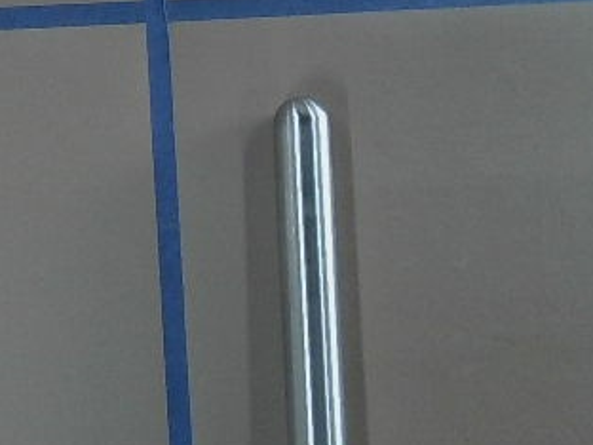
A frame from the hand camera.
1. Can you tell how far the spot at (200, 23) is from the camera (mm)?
374 mm.
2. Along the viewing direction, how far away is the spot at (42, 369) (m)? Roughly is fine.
0.37 m.
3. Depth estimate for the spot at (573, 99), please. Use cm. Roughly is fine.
41 cm.
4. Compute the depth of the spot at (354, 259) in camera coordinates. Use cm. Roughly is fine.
39 cm.
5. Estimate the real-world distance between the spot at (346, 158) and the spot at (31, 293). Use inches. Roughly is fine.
6 in.
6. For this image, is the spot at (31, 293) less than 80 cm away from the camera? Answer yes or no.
Yes.
